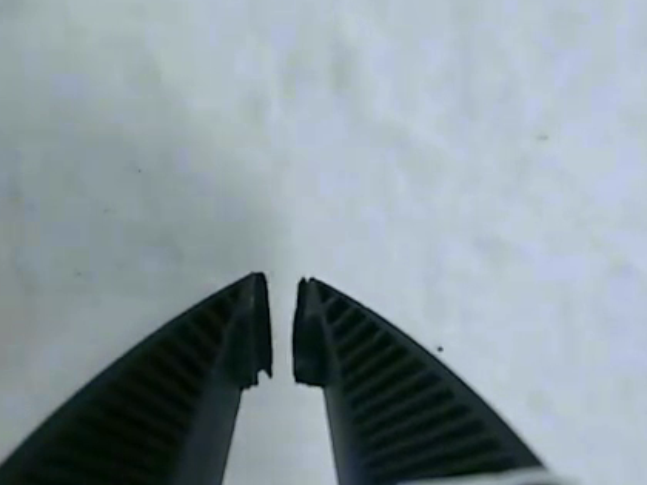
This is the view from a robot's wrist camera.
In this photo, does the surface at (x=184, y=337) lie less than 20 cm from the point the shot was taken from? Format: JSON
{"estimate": true}
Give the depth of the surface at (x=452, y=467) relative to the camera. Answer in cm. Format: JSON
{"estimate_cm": 8.8}
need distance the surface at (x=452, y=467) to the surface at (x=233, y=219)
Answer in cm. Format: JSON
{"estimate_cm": 6.5}
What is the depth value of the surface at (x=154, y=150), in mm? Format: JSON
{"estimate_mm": 129}
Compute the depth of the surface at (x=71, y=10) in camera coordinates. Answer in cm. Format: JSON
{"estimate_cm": 12.1}
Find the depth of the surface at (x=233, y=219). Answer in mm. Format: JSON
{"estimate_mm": 134}
